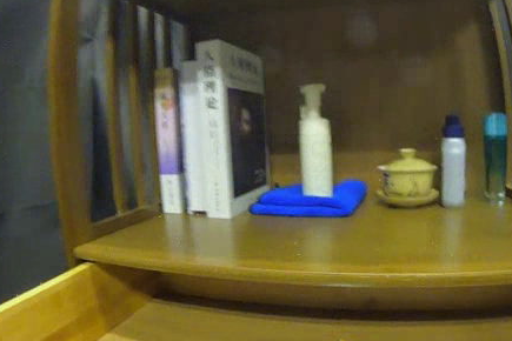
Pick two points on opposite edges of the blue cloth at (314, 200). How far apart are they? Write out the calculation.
Real span ≈ 15.1 cm
Endpoints: (251, 207), (364, 196)
Span in the image = sqrt((364 - 251)^2 + (207 - 196)^2) = 114 px
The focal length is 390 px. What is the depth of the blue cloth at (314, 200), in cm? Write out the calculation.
Distance from the camera = focal length * real span / span in the image = 390 * 15.1 / 114 = 51.7 cm
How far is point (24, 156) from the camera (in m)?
0.884
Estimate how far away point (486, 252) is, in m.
0.275
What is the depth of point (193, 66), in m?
0.492
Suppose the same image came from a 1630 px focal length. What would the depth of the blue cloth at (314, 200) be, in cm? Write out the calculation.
Distance from the camera = focal length * real span / span in the image = 1630 * 15.1 / 114 = 215.9 cm
